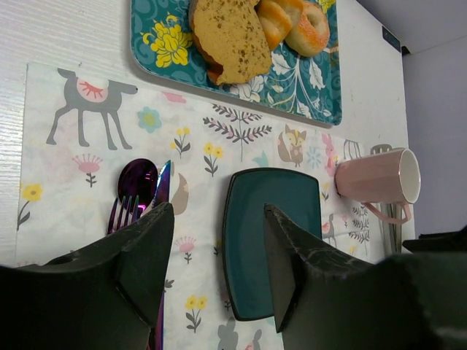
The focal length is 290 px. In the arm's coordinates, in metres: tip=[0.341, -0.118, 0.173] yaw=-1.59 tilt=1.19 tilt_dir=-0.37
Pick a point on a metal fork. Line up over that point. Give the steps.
Metal fork: at (125, 203)
Where the gripper would land: (120, 217)
Error right in the picture: about 0.003 m
Error up in the picture: about 0.012 m
Picture right, in the arm's axes = (cos(yaw), sin(yaw)) = (cos(-1.59), sin(-1.59)) = (-0.019, -1.000)
Picture up, in the arm's axes = (-sin(yaw), cos(yaw)) = (1.000, -0.019)
Move = error right * picture right + error up * picture up = 0.003 * (-0.019, -1.000) + 0.012 * (1.000, -0.019) = (0.012, -0.003) m
New position = tip + move = (0.341, -0.118) + (0.012, -0.003) = (0.353, -0.121) m
Length of the move = sqrt(0.012^2 + (-0.003)^2) = 0.012 m
Already lined up (within 0.02 m)? 0.012 < 0.02, so yes
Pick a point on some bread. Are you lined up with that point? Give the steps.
Bread: at (229, 38)
Where the gripper would land: (120, 217)
Error right in the picture: about 0.097 m
Error up in the picture: about 0.205 m
Picture right, in the arm's axes = (cos(yaw), sin(yaw)) = (cos(-1.59), sin(-1.59)) = (-0.019, -1.000)
Picture up, in the arm's axes = (-sin(yaw), cos(yaw)) = (1.000, -0.019)
Move = error right * picture right + error up * picture up = 0.097 * (-0.019, -1.000) + 0.205 * (1.000, -0.019) = (0.203, -0.101) m
New position = tip + move = (0.341, -0.118) + (0.203, -0.101) = (0.544, -0.219) m
Length of the move = sqrt(0.203^2 + (-0.101)^2) = 0.227 m
Lined up (within 0.02 m)? 0.227 >= 0.02, so no
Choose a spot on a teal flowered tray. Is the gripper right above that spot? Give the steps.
Teal flowered tray: at (300, 85)
Where the gripper would land: (120, 217)
Error right in the picture: about 0.268 m
Error up in the picture: about 0.215 m
Picture right, in the arm's axes = (cos(yaw), sin(yaw)) = (cos(-1.59), sin(-1.59)) = (-0.019, -1.000)
Picture up, in the arm's axes = (-sin(yaw), cos(yaw)) = (1.000, -0.019)
Move = error right * picture right + error up * picture up = 0.268 * (-0.019, -1.000) + 0.215 * (1.000, -0.019) = (0.210, -0.272) m
New position = tip + move = (0.341, -0.118) + (0.210, -0.272) = (0.551, -0.390) m
Length of the move = sqrt(0.210^2 + (-0.272)^2) = 0.344 m
Lined up (within 0.02 m)? 0.344 >= 0.02, so no
